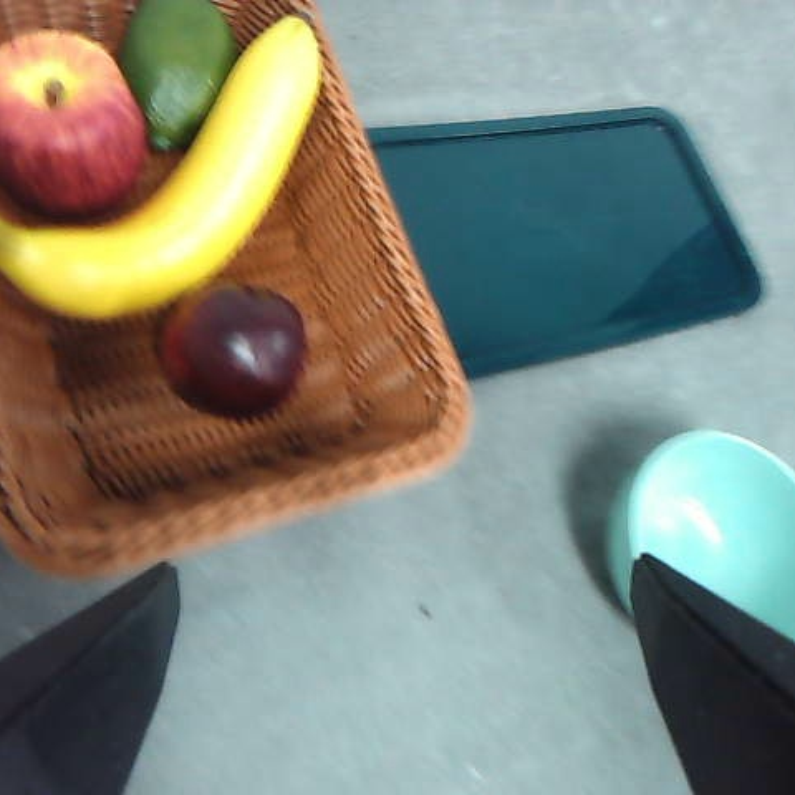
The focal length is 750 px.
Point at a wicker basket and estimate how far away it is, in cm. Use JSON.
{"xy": [404, 423], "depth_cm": 34.8}
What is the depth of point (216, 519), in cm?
28.8
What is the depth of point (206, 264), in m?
0.35
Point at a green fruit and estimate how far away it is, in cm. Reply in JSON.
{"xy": [178, 63], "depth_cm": 35.5}
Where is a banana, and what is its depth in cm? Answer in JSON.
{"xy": [156, 206], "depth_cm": 34.0}
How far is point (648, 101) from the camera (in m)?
0.55
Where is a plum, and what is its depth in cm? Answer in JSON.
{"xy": [234, 348], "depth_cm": 30.2}
